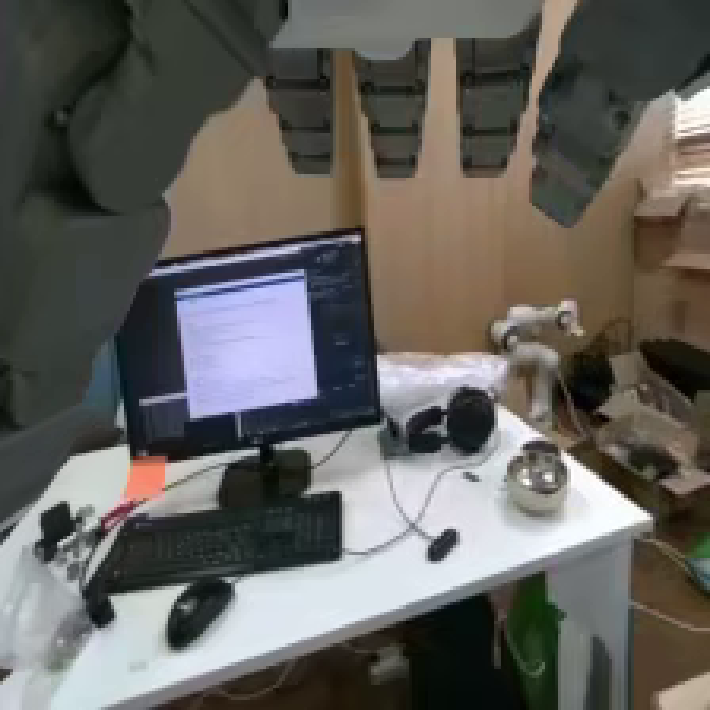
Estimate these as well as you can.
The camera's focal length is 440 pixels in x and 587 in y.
Operator: Is it the case that the spot at (366,489) lies farther from the camera than the spot at (103,645)? Yes or no?
Robot: yes
Operator: How far away from the viewer does the monitor at (251,340) sit? Tell me briefly.
Robot: Looks like 924 mm.
Operator: In terms of distance to the camera, which is greater: the spot at (321,477) or the spot at (594,223)? Tell me briefly.
Robot: Probably the spot at (594,223).
Operator: Identify whichever of the spot at (312,438) and the spot at (499,305) lies farther from the camera. Tell me briefly.
Robot: It would be the spot at (499,305).
Operator: From this vantage point, how far off is the spot at (534,416)? Tell me briefly.
Robot: Roughly 2705 mm.
